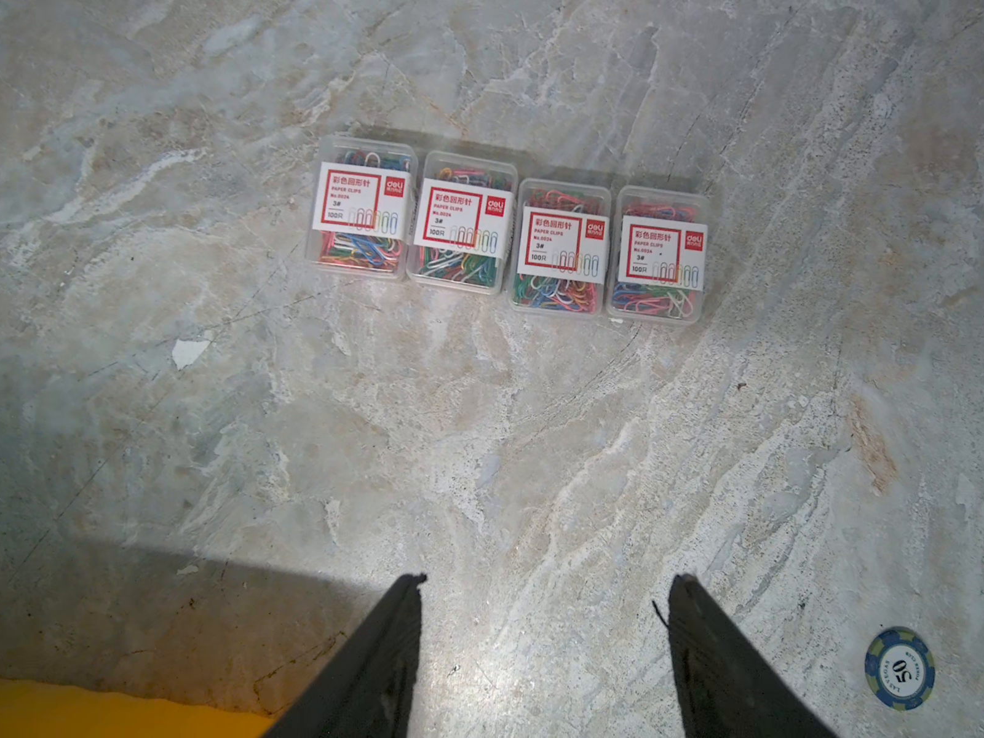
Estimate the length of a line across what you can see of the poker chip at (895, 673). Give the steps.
Physical span ≈ 4.1 cm
Endpoints: (874, 693), (926, 645)
Span in pixels = √((926 − 874)² + (693 − 645)²) = 71 px
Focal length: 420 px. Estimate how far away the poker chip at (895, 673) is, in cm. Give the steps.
Distance from the camera = focal length × physical span ÷ span in pixels = 420 × 4.1 ÷ 71 = 24.3 cm
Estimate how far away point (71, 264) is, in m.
0.237
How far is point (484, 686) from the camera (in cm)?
23.0
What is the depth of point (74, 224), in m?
0.238
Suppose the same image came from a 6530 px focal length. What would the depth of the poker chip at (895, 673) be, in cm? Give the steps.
Distance from the camera = focal length × physical span ÷ span in pixels = 6530 × 4.1 ÷ 71 = 377.1 cm
